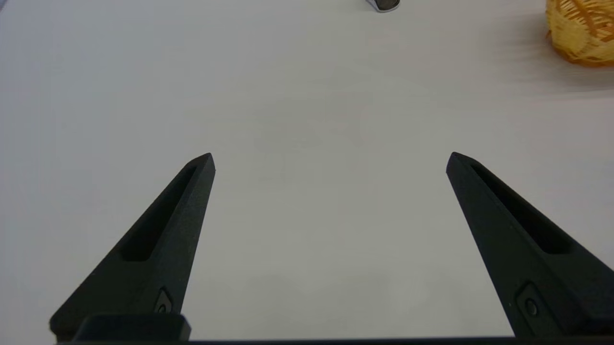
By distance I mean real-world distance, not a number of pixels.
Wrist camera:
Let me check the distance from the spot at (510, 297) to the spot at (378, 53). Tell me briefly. That's roughly 261 mm.
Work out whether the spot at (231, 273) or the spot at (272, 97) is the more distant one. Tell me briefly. The spot at (272, 97) is deeper.
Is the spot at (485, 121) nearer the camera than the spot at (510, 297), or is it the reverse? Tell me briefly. The spot at (510, 297).
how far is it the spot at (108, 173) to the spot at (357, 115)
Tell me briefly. 208 mm
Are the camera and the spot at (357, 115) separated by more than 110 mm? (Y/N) Y
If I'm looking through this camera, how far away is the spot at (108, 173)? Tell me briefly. The spot at (108, 173) sits about 245 mm away.
